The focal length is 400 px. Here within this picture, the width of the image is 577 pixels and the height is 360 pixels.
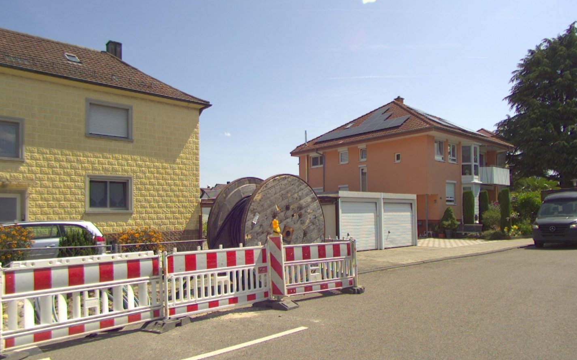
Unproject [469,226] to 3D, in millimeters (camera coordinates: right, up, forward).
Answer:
(11652, -2920, 26876)

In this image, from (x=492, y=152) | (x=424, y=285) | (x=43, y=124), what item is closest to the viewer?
(x=424, y=285)

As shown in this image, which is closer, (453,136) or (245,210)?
(245,210)

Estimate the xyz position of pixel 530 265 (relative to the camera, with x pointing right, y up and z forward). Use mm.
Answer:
(6795, -2362, 11808)

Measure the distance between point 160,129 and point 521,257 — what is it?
580 inches

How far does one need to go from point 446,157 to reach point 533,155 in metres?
15.5

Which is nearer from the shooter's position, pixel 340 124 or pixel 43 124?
pixel 43 124

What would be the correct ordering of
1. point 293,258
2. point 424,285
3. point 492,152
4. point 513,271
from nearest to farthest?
1. point 293,258
2. point 424,285
3. point 513,271
4. point 492,152

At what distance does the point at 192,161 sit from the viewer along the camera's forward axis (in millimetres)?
18353

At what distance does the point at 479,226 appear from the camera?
2849 centimetres

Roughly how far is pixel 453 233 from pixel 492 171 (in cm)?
810

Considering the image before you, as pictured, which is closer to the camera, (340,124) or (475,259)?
(475,259)

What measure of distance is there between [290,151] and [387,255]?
21.5 metres

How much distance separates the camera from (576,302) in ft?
23.5

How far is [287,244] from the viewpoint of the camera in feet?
24.7

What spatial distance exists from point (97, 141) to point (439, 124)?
2109 cm

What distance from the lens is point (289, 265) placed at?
7502 millimetres

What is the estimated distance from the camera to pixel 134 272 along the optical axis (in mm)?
5654

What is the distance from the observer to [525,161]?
44041 millimetres

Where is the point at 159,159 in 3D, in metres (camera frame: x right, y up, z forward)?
(-5.65, 0.87, 17.19)

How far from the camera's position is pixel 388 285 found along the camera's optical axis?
8899mm

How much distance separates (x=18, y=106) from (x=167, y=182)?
6.18m

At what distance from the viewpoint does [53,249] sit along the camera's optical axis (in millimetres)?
9805
